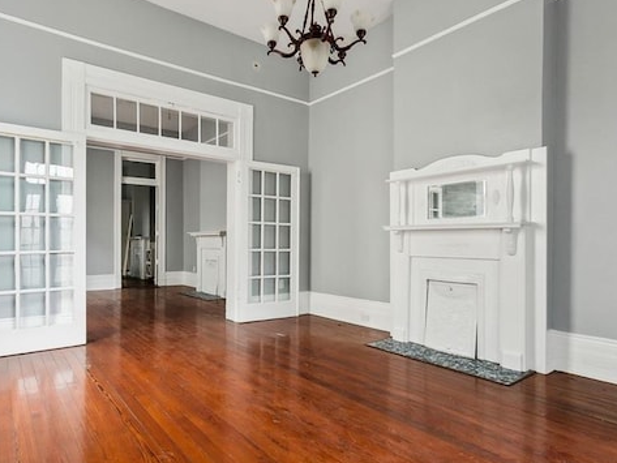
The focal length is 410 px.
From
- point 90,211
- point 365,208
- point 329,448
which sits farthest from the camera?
point 90,211

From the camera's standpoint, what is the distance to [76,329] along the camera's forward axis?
3918 millimetres

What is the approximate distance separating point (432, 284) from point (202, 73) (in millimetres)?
3666

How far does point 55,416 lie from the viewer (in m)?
2.38

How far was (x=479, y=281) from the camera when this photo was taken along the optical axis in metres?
3.88

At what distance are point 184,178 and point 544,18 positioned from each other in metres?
7.54

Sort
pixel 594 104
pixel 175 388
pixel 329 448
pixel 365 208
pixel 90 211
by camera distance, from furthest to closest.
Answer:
pixel 90 211 > pixel 365 208 > pixel 594 104 > pixel 175 388 > pixel 329 448

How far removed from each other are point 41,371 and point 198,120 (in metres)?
3.21

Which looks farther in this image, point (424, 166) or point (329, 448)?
point (424, 166)

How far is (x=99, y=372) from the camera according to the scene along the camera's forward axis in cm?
320

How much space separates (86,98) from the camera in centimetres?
409

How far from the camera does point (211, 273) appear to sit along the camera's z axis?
25.2ft

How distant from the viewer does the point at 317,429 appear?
7.85 ft

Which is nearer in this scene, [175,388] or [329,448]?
[329,448]

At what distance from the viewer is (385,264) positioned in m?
5.06

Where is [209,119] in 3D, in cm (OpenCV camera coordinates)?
(-127, -143, 511)

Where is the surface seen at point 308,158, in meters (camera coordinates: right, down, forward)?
(-0.02, -1.10, 6.15)

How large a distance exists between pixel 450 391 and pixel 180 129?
12.7 feet

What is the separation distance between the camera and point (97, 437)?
216 centimetres

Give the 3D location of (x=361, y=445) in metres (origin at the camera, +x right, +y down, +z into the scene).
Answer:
(0.28, 1.14, 2.23)

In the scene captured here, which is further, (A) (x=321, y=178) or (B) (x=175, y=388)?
(A) (x=321, y=178)

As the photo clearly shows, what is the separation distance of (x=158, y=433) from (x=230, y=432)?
40cm

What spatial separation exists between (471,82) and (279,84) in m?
2.70
